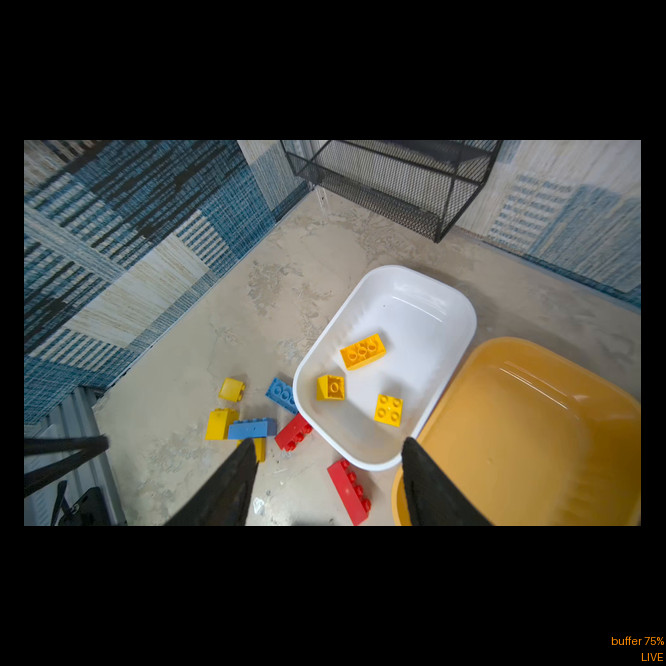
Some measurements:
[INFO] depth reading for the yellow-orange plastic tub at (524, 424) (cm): 27
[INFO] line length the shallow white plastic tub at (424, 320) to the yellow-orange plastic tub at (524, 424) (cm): 17
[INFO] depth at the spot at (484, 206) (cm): 36
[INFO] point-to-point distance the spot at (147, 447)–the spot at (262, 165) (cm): 58
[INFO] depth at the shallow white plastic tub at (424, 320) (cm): 35
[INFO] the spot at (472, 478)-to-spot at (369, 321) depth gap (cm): 11
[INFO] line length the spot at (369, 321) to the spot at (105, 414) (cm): 54
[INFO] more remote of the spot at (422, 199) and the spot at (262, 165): spot at (262, 165)
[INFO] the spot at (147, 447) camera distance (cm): 38
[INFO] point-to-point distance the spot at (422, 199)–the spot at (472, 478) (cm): 41
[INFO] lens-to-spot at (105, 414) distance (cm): 43
